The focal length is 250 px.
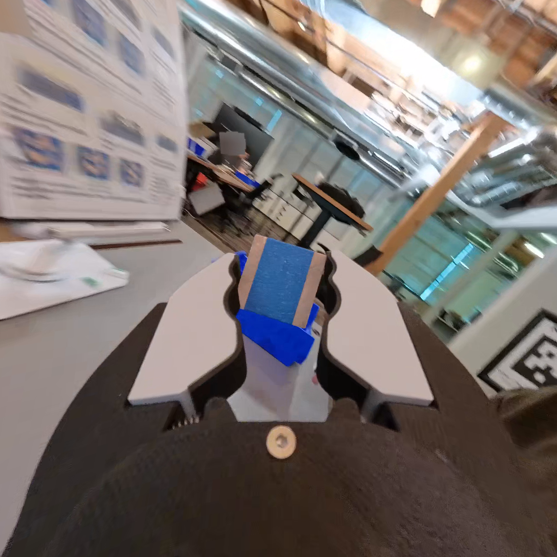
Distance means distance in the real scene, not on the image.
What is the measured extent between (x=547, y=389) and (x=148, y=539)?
0.574 metres

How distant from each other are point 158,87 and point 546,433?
759 millimetres

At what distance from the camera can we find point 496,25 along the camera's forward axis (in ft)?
7.295

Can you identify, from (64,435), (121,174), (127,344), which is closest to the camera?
(64,435)

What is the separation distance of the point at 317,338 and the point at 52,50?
2.530 ft

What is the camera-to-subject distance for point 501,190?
10.145 ft

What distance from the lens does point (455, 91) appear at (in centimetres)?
218.5

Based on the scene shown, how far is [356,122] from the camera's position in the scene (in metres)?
4.841

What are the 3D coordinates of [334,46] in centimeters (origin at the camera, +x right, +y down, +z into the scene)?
(87.3, -359.3, 374.2)

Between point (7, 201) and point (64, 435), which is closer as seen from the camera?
point (64, 435)

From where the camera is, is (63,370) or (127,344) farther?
(63,370)

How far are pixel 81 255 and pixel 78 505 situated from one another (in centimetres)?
54.5

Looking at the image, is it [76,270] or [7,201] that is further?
[76,270]

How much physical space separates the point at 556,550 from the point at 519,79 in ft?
12.106

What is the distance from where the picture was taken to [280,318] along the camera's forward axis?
0.131m

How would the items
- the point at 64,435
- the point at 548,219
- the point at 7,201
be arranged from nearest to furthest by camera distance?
the point at 64,435
the point at 7,201
the point at 548,219

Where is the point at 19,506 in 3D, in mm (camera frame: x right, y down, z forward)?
(-201, 178, 204)

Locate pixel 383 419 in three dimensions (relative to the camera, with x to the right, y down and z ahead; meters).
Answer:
(0.026, 0.035, 0.062)

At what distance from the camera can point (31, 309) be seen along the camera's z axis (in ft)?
1.100

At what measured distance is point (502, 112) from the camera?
6.912ft

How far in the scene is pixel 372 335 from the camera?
78 millimetres

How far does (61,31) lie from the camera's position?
0.244m

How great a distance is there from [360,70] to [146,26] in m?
5.260
